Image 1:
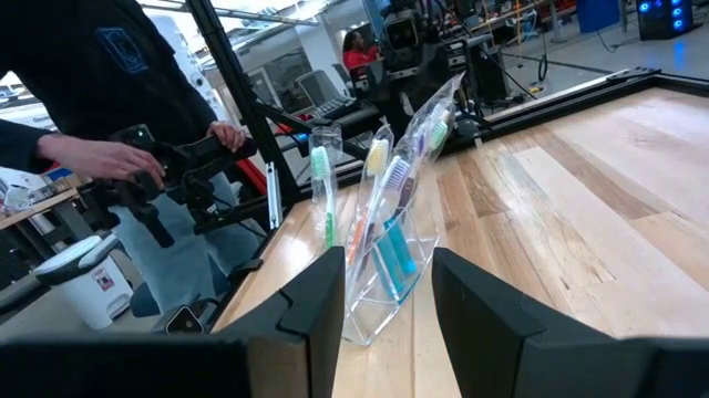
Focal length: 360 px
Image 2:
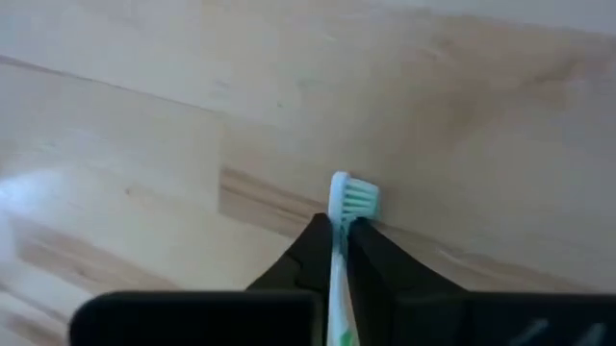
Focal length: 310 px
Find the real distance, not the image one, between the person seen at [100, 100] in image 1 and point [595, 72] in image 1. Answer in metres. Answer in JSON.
{"answer_m": 4.34}

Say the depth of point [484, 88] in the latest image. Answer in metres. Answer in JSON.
{"answer_m": 0.09}

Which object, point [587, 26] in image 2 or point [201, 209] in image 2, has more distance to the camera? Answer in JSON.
{"answer": "point [201, 209] in image 2"}

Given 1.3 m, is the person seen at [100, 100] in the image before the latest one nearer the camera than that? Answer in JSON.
{"answer": true}

